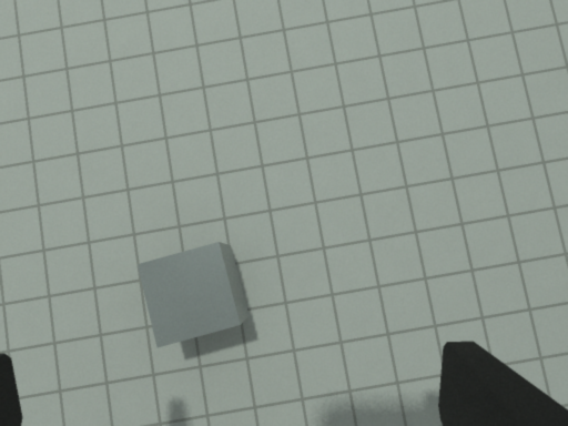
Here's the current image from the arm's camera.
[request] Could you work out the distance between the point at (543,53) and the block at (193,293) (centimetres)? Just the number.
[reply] 17.6
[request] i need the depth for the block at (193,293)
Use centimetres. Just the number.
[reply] 16.7
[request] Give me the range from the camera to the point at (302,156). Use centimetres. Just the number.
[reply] 20.2
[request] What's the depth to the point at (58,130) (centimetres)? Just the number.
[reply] 20.6
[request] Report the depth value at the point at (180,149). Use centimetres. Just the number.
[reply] 20.4
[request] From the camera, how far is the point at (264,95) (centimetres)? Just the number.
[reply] 20.5
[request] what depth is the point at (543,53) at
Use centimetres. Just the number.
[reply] 20.4
